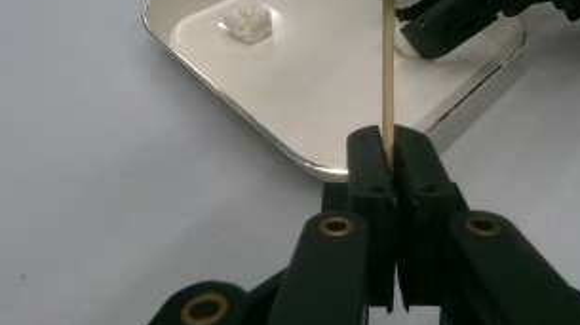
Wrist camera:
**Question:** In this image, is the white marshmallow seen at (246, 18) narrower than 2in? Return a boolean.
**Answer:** true

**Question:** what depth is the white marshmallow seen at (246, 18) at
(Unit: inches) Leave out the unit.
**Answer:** 8.0

